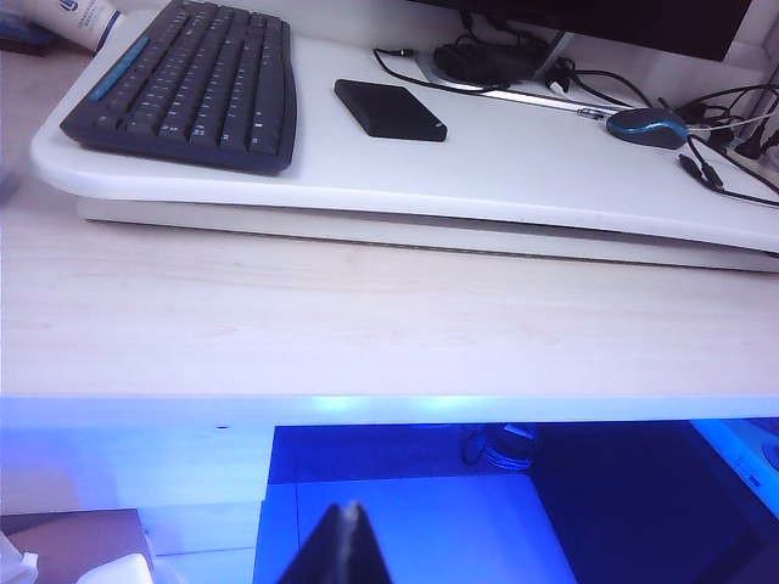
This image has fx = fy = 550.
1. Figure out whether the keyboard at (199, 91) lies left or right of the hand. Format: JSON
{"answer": "left"}
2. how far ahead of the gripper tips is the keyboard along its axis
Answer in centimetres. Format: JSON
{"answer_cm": 39}
